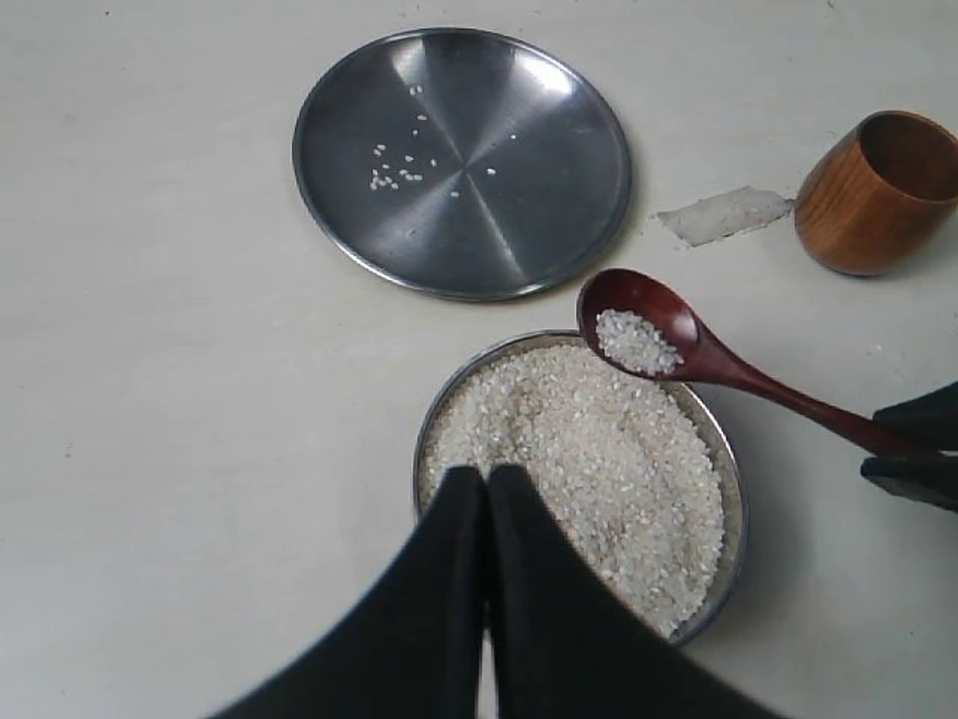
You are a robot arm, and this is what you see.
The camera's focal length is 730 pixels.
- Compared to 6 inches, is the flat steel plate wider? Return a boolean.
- True
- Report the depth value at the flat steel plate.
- 17.8 inches
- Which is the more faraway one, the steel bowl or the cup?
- The cup
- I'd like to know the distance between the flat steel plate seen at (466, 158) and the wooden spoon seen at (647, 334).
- 7.3 inches
